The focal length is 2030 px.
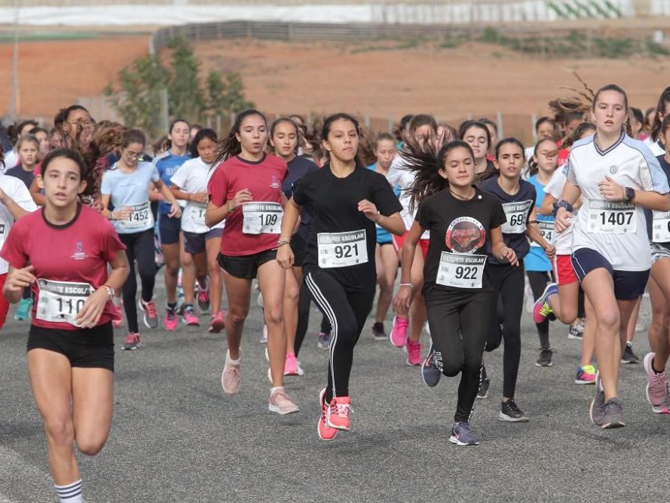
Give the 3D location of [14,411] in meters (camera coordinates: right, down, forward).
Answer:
(-2.11, 1.05, 13.37)

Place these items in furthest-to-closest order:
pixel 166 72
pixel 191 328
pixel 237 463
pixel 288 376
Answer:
pixel 166 72, pixel 191 328, pixel 288 376, pixel 237 463

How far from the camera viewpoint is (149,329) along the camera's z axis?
19.7 m

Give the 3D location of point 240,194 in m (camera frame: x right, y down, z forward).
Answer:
(-0.62, -0.37, 13.30)

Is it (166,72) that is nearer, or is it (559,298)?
(559,298)

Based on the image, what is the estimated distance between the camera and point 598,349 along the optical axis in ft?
38.3

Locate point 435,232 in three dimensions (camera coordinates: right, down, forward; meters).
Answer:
(0.58, -0.11, 11.85)

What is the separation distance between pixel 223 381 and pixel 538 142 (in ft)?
16.0

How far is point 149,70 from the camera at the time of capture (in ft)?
220

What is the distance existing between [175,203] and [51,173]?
10.3 metres

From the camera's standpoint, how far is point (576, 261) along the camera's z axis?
12141mm

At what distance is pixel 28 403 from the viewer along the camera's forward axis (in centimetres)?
1377

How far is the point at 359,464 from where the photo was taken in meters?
10.9

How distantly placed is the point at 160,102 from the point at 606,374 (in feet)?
168

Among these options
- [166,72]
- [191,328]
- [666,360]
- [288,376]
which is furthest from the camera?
[166,72]

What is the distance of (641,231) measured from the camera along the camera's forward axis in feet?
39.6

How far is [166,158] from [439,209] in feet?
33.6

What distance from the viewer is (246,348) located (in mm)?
17553

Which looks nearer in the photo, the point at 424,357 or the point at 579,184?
the point at 579,184

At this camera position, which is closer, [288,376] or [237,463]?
[237,463]

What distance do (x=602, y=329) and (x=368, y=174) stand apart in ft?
5.43

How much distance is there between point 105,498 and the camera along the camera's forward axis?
9.89 metres

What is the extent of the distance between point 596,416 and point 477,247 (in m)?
1.18
